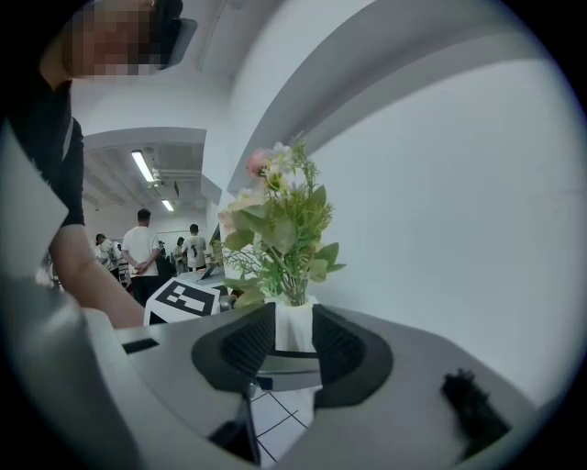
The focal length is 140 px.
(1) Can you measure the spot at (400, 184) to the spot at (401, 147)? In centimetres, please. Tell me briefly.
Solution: 8.5 centimetres
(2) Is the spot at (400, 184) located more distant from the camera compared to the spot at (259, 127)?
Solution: No.
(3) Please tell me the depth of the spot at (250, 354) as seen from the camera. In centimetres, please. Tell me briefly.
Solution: Depth: 6.7 centimetres.
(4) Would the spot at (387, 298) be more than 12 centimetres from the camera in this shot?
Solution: Yes.
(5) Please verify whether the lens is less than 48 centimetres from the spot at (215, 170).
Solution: No.
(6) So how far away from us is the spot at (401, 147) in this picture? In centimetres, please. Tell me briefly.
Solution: 23.0 centimetres.
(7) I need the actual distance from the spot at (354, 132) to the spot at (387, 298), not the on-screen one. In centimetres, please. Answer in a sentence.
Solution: It's about 44.7 centimetres.
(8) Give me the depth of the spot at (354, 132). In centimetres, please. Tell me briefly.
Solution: About 31.4 centimetres from the camera.
